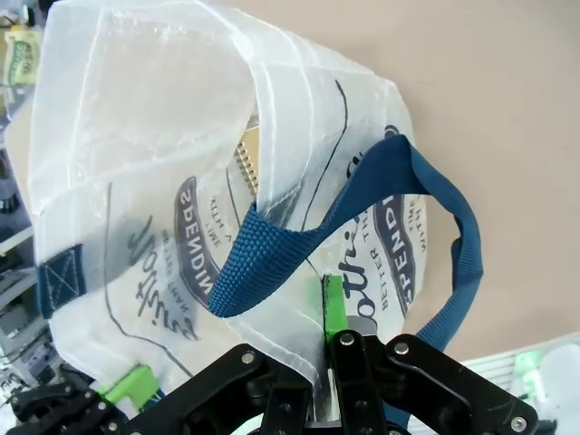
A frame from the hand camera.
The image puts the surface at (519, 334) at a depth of 35 centimetres.
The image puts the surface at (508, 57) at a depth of 26 centimetres.
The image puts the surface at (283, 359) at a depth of 10 centimetres.
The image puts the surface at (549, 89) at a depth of 25 centimetres.
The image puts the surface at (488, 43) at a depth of 27 centimetres.
